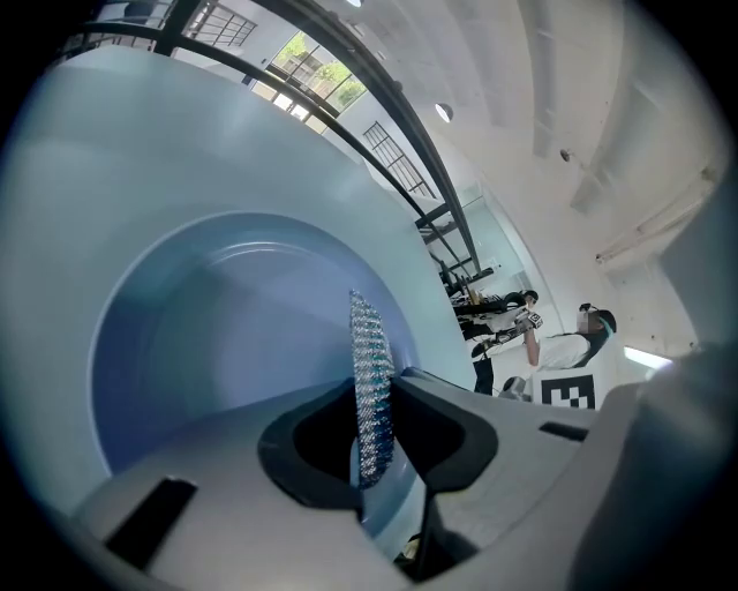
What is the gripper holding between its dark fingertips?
It is holding a silvery, rough-textured item that looks like a metal scrubber.

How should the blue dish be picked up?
Grip the rim gently and keep it level.

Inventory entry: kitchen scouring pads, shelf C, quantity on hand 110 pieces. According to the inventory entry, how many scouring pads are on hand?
There are 110 pieces on hand.

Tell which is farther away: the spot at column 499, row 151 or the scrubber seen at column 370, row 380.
the spot at column 499, row 151

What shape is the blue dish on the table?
The blue dish is round.

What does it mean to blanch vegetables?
It means boiling them briefly and then cooling them quickly in ice water.

